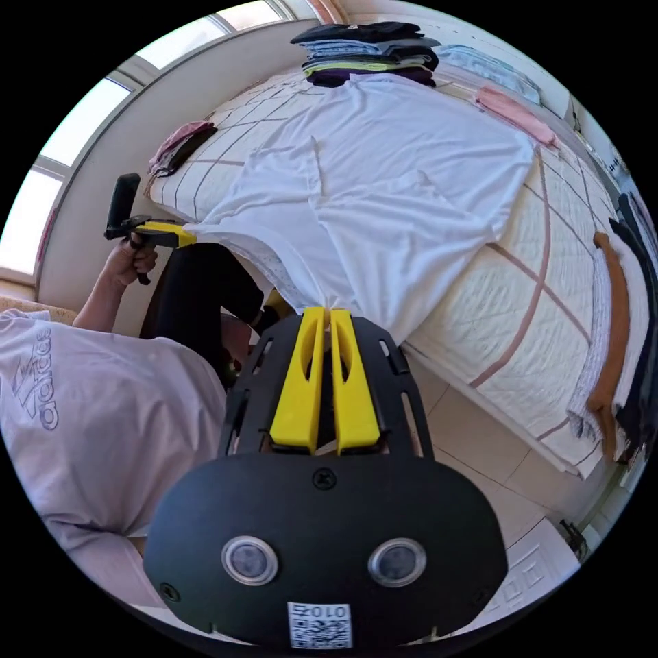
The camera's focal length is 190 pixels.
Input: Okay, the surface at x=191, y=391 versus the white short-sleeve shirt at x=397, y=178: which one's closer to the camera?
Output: The white short-sleeve shirt at x=397, y=178, by the look of it.
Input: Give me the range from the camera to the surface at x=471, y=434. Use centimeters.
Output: It's 57.3 cm away.
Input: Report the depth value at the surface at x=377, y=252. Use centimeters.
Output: The surface at x=377, y=252 sits about 20.2 cm away.
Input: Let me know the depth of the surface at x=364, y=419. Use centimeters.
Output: It's roughly 6.5 cm from the lens.
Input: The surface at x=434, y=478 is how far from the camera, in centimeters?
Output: The camera is 4.3 cm from the surface at x=434, y=478.
